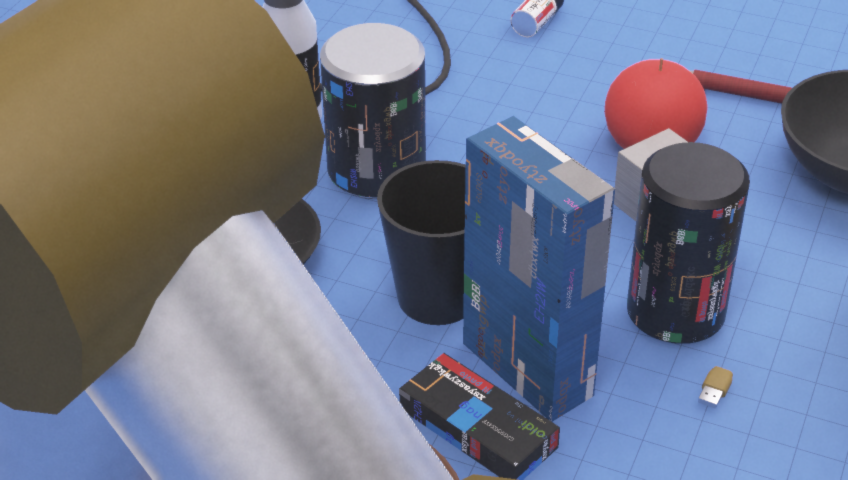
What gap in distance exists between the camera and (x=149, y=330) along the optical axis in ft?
1.500

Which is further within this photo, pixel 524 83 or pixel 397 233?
pixel 524 83

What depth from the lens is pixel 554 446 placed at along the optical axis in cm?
88.8

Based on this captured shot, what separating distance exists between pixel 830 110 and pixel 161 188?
31.06 inches

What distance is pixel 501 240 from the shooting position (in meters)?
0.866

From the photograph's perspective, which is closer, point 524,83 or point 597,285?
point 597,285

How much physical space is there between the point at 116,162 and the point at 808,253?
69.6 centimetres

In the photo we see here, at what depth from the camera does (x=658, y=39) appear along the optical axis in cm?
123.3

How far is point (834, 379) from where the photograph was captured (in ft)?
3.072

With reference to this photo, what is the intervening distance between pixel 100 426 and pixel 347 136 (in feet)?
1.741

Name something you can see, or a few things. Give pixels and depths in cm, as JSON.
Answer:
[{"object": "cup", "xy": [425, 255], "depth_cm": 92.4}, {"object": "plug", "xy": [715, 386], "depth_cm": 92.1}]

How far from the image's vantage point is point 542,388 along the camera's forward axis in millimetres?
901

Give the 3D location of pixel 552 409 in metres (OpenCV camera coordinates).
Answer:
(0.079, 0.105, 0.902)

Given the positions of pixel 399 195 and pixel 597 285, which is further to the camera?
pixel 399 195

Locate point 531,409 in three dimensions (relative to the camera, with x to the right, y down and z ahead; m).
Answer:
(0.066, 0.103, 0.891)

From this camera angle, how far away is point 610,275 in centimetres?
101.2

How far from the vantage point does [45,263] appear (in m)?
0.412

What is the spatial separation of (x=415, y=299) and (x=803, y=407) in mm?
256
